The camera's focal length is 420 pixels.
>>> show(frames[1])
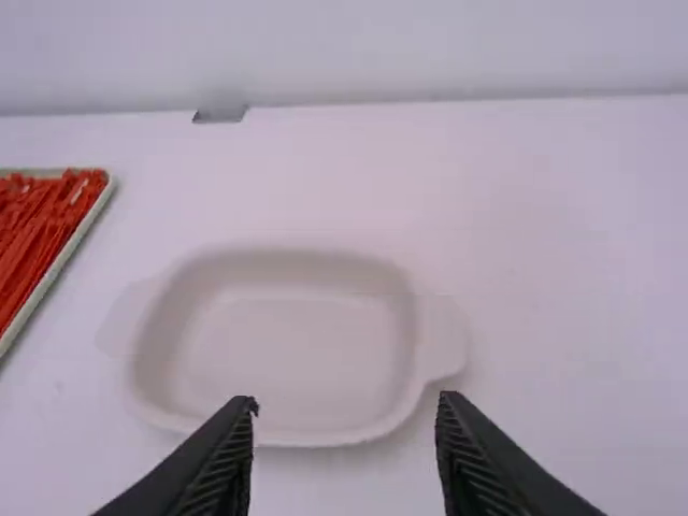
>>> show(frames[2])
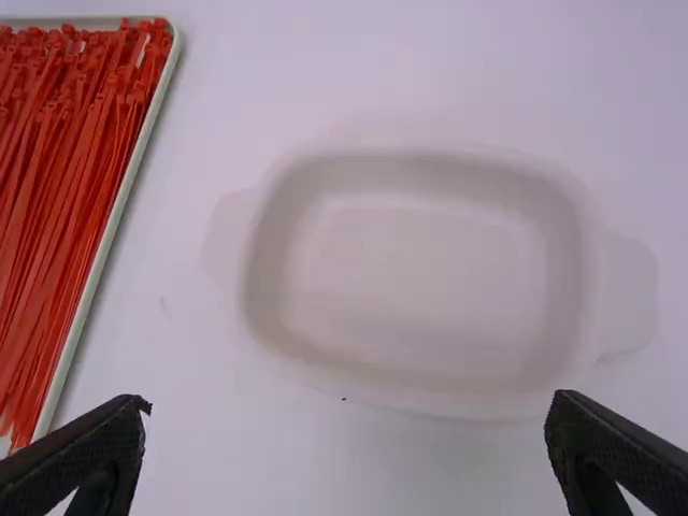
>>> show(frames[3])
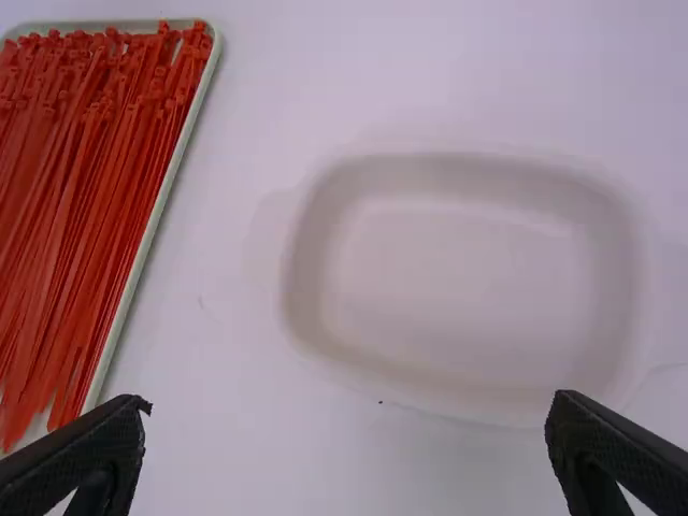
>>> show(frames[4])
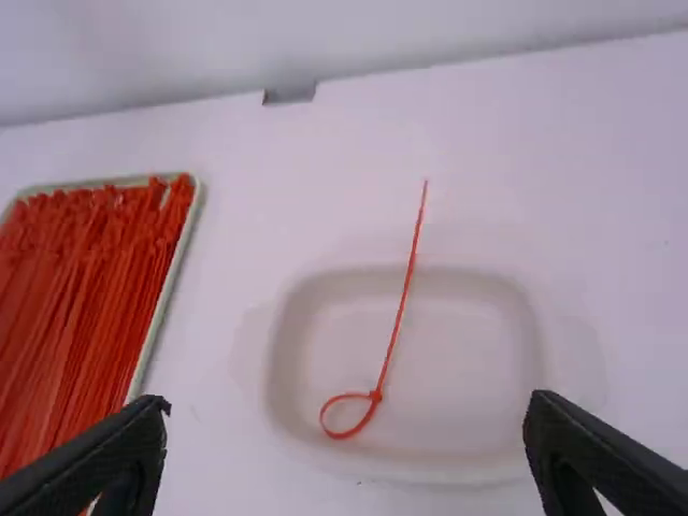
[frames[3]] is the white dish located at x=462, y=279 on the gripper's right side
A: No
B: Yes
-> B
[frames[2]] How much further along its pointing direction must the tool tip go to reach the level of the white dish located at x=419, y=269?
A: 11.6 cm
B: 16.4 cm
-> B
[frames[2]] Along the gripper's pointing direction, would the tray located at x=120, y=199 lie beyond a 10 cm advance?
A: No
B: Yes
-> B
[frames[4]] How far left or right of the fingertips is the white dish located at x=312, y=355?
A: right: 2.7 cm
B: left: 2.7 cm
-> B
